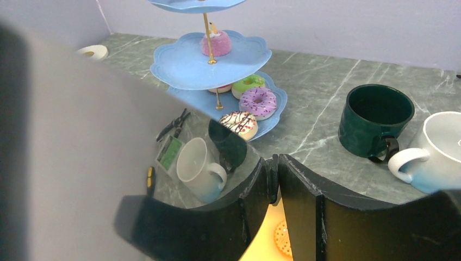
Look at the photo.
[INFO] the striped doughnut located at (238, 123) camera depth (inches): 14.9
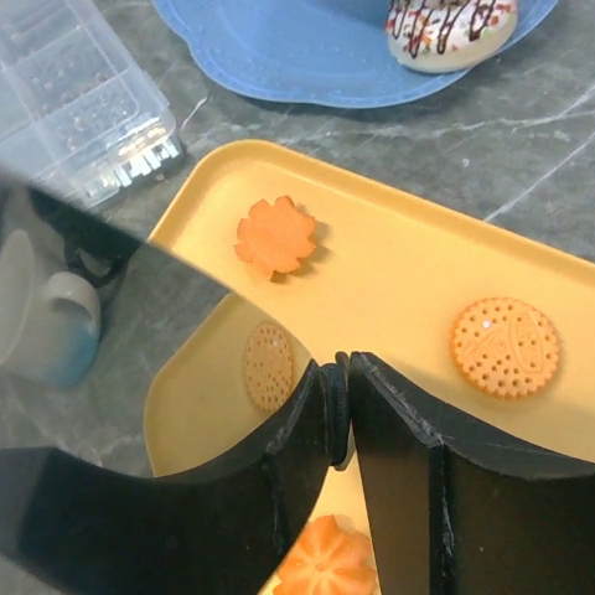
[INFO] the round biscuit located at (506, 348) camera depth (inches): 9.7
